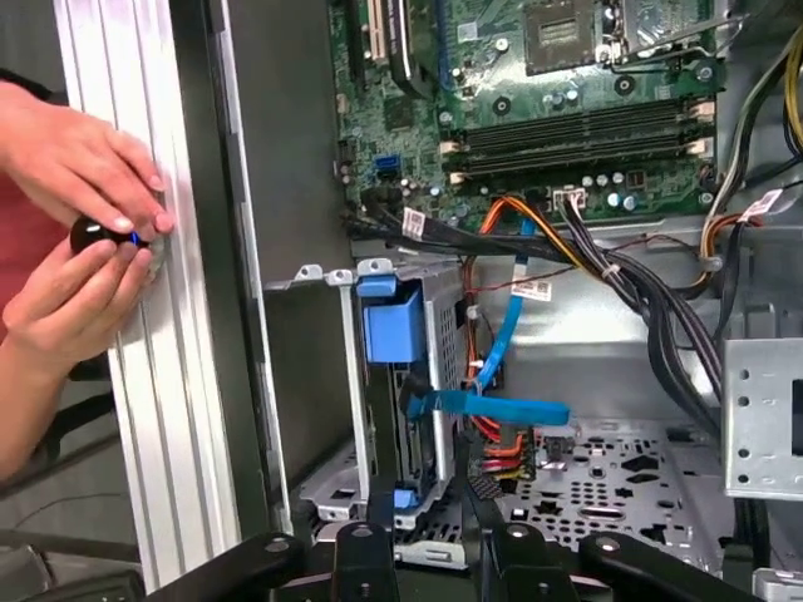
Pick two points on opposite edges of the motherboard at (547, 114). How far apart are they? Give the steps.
True span: about 24.4 cm
Opposite edges: (338, 114), (715, 114)
Span in the image = 715 - 338 = 377 px
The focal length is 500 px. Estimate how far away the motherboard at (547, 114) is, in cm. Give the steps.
Distance = focal length * true span / span in the image = 500 * 24.4 / 377 = 32.4 cm
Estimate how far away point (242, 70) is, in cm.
23.4
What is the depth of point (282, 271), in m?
0.28
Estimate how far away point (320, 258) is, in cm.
33.3
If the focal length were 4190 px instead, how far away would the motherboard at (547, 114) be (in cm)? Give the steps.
Distance = focal length * true span / span in the image = 4190 * 24.4 / 377 = 271.2 cm
